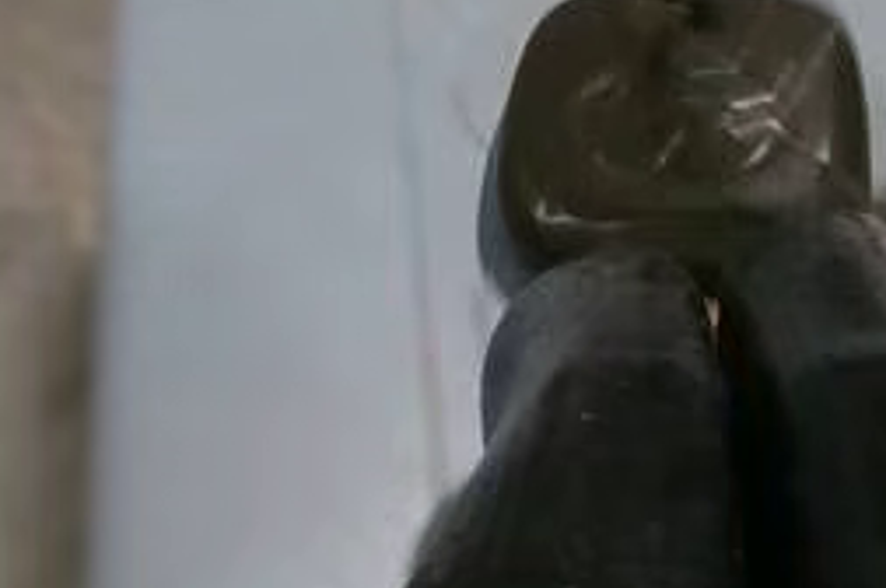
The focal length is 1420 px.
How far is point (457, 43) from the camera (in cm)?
13.8
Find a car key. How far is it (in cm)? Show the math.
Position in the image: (684, 120)
Edge pixels: (493, 154), (858, 69)
Span in the image = sqrt((858 - 493)**2 + (154 - 69)**2) = 375 px
Actual span ~ 3.5 cm
Depth = focal length * actual span / span in the image = 1420 * 3.5 / 375 = 13.3 cm
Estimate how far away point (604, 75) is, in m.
0.127
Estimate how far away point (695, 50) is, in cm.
13.0
